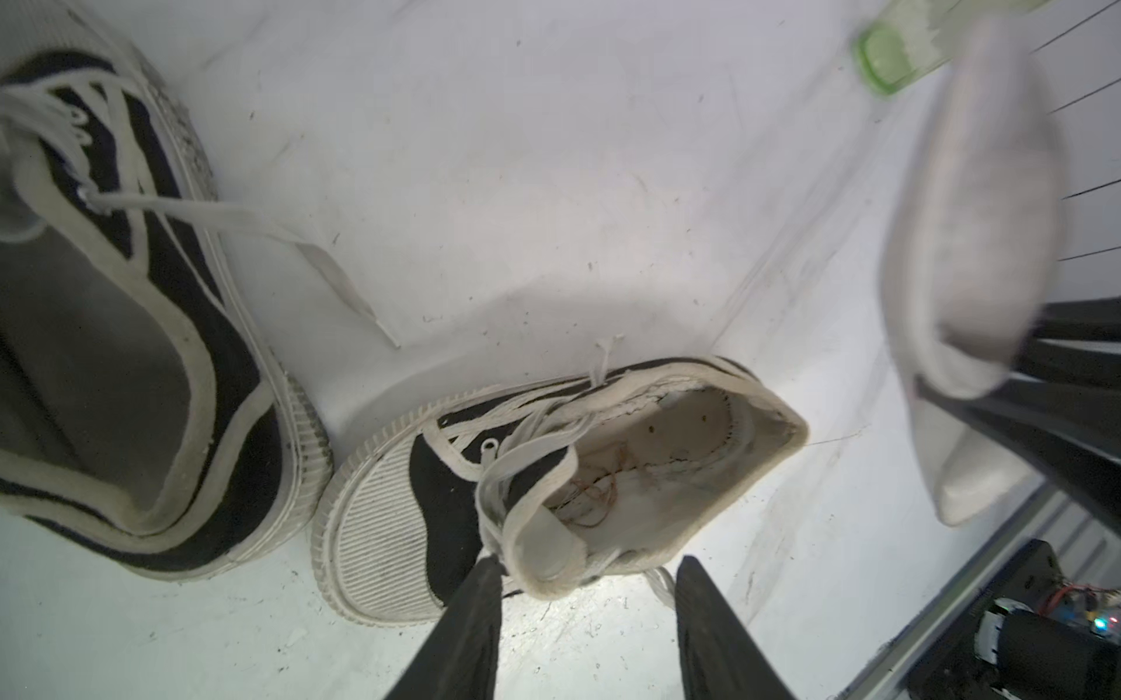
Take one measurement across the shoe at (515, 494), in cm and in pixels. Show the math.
Actual span: about 22.6 cm
Opposite edges: (313, 530), (802, 445)
Span in pixels = sqrt((802 - 313)^2 + (530 - 445)^2) = 496 px
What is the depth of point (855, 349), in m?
0.312
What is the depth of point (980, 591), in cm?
33.5
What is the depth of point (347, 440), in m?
0.202
